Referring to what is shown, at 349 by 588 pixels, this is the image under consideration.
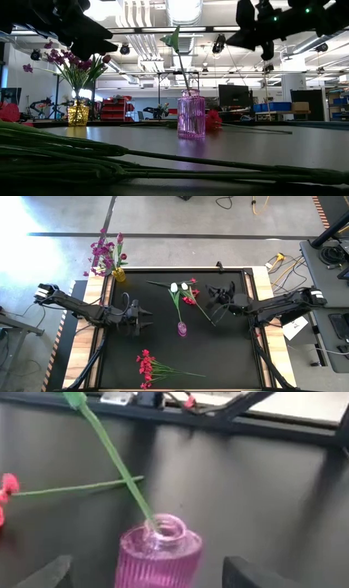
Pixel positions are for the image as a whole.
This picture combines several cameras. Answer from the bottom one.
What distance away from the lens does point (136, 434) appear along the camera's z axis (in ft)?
1.980

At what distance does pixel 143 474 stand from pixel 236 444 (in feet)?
0.652

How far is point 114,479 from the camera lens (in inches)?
18.96

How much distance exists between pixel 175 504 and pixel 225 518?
0.207 feet

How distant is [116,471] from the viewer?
0.498 meters

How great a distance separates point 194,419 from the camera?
666 millimetres

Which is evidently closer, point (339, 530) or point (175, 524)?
point (175, 524)

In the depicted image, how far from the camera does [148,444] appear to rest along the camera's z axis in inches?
22.83

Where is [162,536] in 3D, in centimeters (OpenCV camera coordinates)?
(-1.0, 3.6, 27.8)

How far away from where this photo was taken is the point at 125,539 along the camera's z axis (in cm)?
28.6

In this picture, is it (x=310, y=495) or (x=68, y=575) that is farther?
(x=310, y=495)

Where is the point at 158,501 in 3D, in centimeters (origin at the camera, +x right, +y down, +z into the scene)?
(-2.1, 1.5, 45.6)

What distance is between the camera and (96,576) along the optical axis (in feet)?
1.086

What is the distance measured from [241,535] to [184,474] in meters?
0.133

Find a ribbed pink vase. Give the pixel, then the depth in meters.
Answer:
(158, 569), 0.280 meters

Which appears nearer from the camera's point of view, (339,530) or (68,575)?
(68,575)

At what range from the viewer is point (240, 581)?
0.317ft

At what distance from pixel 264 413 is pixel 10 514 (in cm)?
50.7
